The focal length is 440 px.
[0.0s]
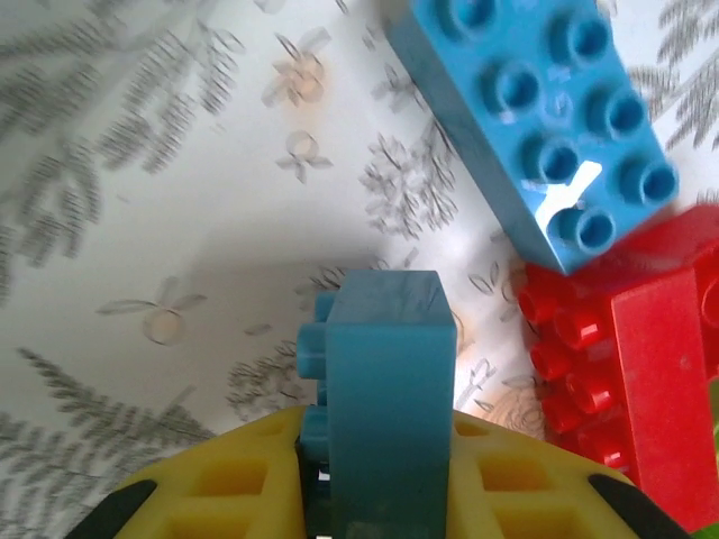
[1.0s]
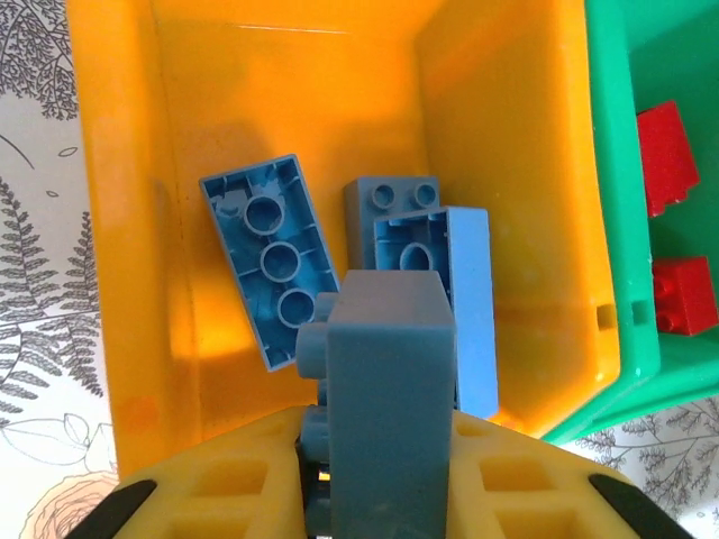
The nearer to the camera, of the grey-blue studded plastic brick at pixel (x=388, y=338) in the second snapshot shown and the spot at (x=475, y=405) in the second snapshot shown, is the grey-blue studded plastic brick at pixel (x=388, y=338) in the second snapshot shown.
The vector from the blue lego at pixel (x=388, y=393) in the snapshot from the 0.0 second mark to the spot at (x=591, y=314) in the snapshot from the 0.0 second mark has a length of 2 inches.
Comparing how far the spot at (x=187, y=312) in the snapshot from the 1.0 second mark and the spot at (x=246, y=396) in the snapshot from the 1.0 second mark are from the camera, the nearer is the spot at (x=187, y=312) in the snapshot from the 1.0 second mark.
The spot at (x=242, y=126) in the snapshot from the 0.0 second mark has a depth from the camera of 4 inches.
